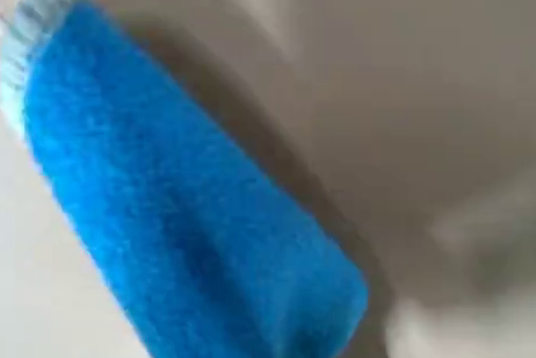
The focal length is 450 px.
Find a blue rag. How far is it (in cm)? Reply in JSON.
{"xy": [240, 298], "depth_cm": 9.5}
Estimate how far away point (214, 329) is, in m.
0.09
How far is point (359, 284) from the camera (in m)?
0.12
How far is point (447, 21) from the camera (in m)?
0.08
